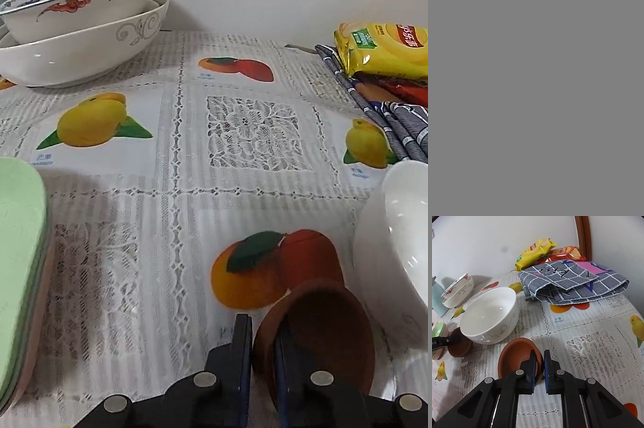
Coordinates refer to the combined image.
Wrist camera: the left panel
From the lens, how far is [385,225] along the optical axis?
11.0 cm

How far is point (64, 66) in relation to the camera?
0.195 meters

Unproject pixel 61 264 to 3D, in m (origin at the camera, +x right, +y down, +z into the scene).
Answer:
(-0.087, 0.025, 0.144)

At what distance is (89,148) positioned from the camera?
19.0cm

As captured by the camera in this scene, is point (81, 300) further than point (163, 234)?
No

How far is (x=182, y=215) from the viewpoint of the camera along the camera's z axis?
0.171m

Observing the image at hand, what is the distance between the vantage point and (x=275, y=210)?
183 mm

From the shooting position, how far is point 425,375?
0.419 feet

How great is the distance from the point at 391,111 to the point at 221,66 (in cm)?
18.4

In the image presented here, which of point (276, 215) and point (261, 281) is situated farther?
point (276, 215)

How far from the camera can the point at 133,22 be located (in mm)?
196

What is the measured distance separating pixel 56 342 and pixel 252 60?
33.3 cm

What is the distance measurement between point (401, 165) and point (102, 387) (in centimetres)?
20.0

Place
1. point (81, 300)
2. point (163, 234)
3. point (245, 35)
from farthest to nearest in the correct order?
point (245, 35) > point (163, 234) > point (81, 300)

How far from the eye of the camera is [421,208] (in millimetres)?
158

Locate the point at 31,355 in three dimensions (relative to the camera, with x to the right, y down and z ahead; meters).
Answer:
(-0.084, 0.058, 0.098)

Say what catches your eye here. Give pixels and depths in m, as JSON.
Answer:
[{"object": "small brown clay dish", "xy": [324, 342], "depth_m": 0.115}]

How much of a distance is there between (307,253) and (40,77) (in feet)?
0.846
